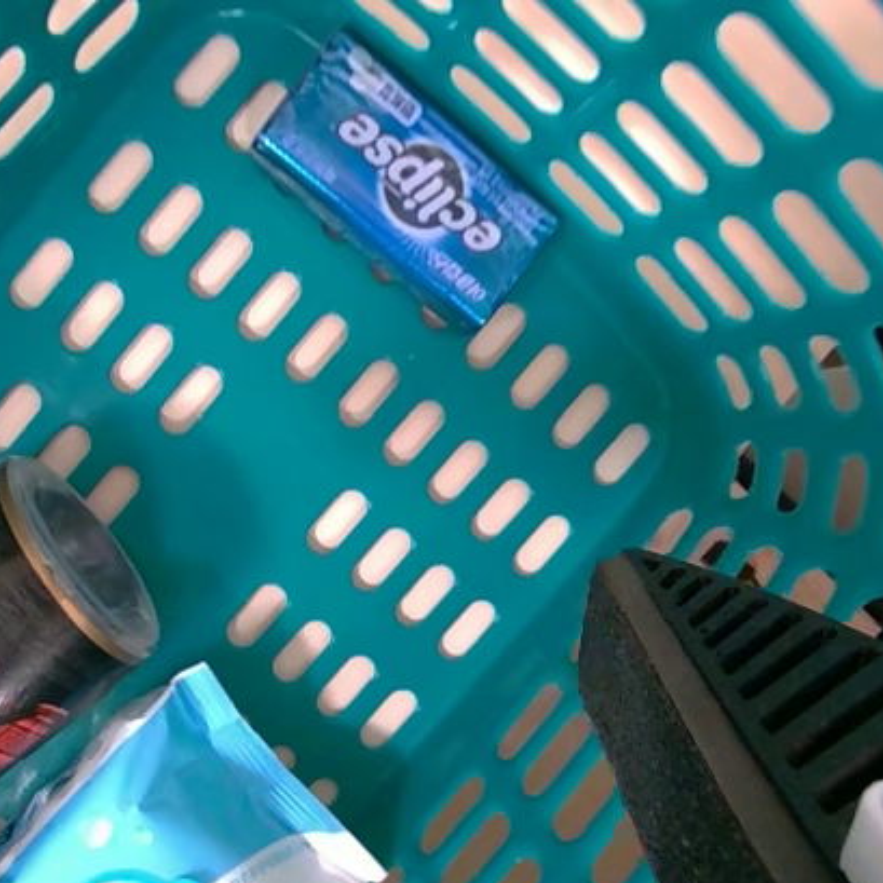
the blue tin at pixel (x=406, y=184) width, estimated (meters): 0.039
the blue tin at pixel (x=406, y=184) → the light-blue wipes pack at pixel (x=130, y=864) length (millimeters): 185
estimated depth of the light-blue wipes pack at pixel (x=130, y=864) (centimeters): 20.6
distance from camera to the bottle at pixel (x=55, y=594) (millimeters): 183
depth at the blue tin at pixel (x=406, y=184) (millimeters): 218
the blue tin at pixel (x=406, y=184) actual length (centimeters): 7.5
